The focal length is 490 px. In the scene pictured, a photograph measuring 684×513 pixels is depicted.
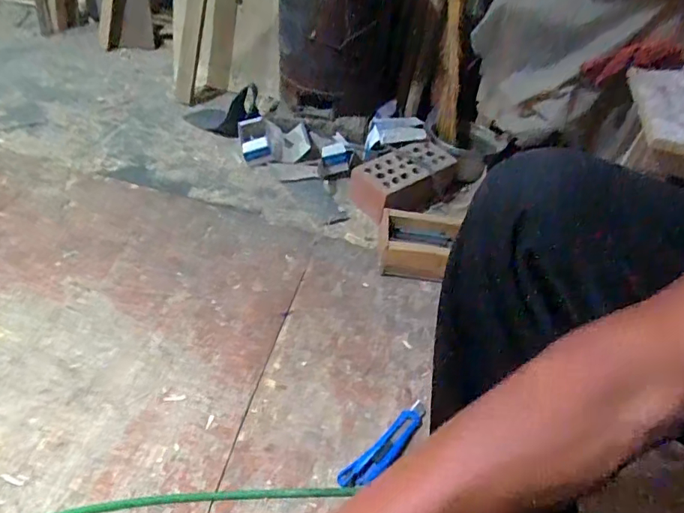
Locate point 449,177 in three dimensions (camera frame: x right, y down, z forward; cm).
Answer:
(24.0, -17.6, 108.6)

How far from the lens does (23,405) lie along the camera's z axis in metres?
0.68

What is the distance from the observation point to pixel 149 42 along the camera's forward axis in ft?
5.66

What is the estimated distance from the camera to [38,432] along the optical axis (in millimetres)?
656

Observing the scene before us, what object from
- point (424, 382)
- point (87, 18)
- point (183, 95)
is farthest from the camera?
point (87, 18)

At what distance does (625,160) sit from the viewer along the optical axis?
35.40 inches

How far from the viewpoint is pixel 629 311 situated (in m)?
0.31

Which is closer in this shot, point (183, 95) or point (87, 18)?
point (183, 95)

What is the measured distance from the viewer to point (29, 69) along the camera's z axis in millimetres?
1395

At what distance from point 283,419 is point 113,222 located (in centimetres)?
54.9

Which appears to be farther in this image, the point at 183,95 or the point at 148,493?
the point at 183,95

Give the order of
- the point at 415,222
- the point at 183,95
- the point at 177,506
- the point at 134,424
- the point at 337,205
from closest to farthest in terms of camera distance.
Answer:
1. the point at 177,506
2. the point at 134,424
3. the point at 415,222
4. the point at 337,205
5. the point at 183,95

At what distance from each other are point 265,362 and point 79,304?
327 mm

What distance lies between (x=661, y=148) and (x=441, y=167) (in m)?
0.41

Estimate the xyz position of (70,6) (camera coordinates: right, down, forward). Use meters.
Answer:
(-0.917, -0.846, 1.649)

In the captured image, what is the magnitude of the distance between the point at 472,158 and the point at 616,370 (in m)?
0.87

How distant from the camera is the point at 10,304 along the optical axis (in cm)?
79.3

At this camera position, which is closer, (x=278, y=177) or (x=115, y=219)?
(x=115, y=219)

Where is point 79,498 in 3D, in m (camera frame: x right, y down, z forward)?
(-0.328, 0.302, 0.608)

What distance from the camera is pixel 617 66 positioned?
2.991 feet

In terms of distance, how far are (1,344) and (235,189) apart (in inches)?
20.93

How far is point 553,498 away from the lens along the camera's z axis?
296 millimetres

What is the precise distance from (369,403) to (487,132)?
74.1 cm
